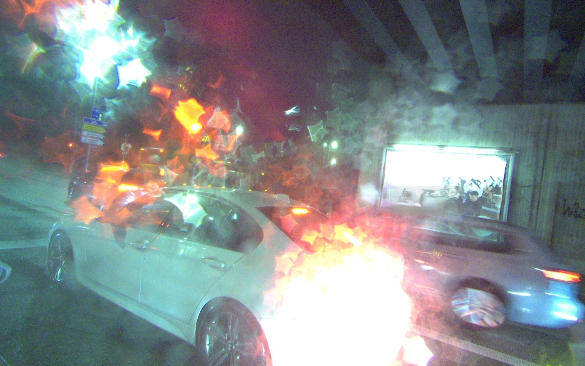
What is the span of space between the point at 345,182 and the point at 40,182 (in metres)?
16.3

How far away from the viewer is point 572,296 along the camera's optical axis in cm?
360

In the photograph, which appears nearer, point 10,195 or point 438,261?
point 438,261

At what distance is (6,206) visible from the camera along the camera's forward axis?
8.47 metres

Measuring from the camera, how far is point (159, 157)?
2298 centimetres

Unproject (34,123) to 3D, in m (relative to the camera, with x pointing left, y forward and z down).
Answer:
(43.48, 50.34, -10.85)

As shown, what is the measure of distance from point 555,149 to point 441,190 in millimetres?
3150

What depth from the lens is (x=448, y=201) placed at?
32.1 feet

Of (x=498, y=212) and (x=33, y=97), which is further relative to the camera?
(x=33, y=97)

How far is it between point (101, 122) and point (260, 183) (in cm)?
1708

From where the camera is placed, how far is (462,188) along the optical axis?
9594 millimetres

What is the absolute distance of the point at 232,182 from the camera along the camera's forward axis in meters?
31.9

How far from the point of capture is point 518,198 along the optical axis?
8.97 metres

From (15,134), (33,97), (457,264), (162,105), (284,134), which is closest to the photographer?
(457,264)

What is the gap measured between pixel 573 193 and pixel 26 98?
7421cm

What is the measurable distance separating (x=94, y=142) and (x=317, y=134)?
23.6 metres

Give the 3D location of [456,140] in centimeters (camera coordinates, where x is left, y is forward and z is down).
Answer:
(-533, 985, -160)

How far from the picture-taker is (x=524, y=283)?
3.71 metres

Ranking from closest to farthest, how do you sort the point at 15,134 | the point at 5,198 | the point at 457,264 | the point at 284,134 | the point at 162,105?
the point at 457,264, the point at 5,198, the point at 284,134, the point at 15,134, the point at 162,105

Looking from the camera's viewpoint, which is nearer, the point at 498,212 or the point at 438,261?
the point at 438,261

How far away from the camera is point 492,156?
9.24 metres

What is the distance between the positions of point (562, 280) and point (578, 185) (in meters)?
6.73

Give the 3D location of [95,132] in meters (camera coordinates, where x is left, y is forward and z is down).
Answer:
(16.24, 24.61, -4.65)
